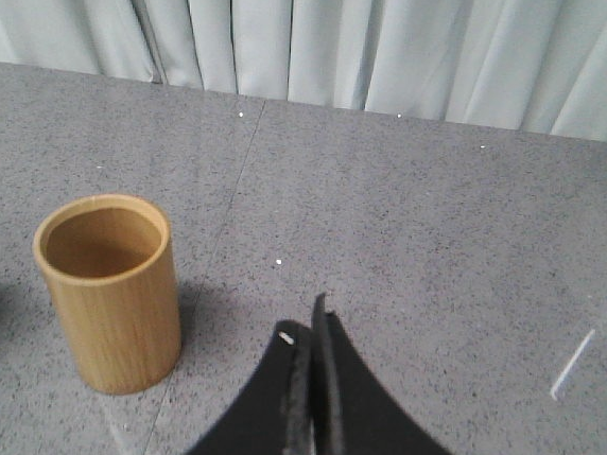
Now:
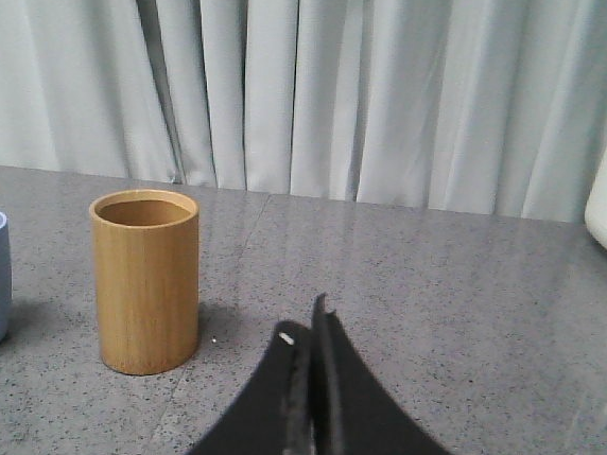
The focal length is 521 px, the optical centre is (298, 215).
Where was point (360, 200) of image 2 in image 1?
[369, 109]
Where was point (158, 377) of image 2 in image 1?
[139, 396]
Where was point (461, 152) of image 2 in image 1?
[493, 59]
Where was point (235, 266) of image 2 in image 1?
[223, 222]
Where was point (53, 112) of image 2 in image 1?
out of view
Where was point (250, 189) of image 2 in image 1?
[242, 92]
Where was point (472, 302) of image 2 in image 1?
[484, 274]
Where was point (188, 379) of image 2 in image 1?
[171, 399]
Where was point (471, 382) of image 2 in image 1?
[474, 396]
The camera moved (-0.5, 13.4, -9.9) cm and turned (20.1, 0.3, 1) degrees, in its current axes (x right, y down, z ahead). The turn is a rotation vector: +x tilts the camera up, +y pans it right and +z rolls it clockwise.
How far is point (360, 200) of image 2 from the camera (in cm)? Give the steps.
In image 1: (369, 109)
Lens distortion: small
Without the rotation = (369, 109) rotated by (-20.1, -0.3, -1) degrees = (365, 293)
Parallax in y = 293 - 200 = 93 px
Pixels from centre = 293 - 215 = 78 px
Depth = (focal length * move down - pixels from centre * move ahead) / parallax = (521 * 13.4 - 78 * (-9.9)) / 93 = (6981.4 - (-772.2)) / 93 = 7753.6 / 93 = 83.4 cm
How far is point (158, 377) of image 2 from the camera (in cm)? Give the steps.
In image 1: (139, 396)
Lens distortion: small
Without the rotation = (139, 396) rotated by (-20.1, -0.3, -1) degrees = (106, 645)
Parallax in y = 645 - 377 = 268 px
Pixels from centre = 645 - 215 = 430 px
Depth = (focal length * move down - pixels from centre * move ahead) / parallax = (521 * 13.4 - 430 * (-9.9)) / 268 = (6981.4 - (-4257)) / 268 = 11238.4 / 268 = 41.9 cm
